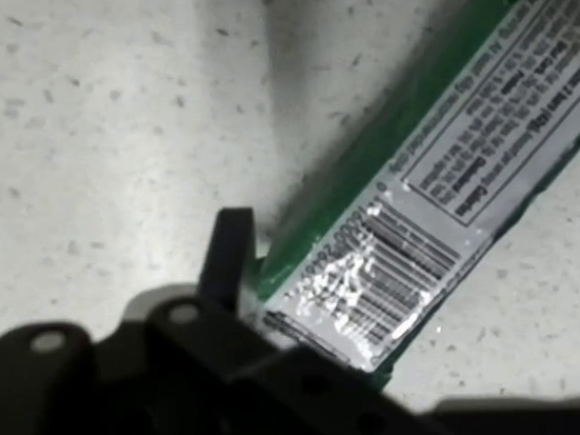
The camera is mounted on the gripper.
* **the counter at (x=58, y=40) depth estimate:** 18.0 cm
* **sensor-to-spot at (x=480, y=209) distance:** 17.0 cm
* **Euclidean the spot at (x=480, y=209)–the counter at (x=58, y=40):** 10.5 cm
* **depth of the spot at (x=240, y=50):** 18.1 cm
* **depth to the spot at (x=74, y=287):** 21.3 cm
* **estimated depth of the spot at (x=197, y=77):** 18.4 cm
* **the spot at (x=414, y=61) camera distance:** 18.2 cm
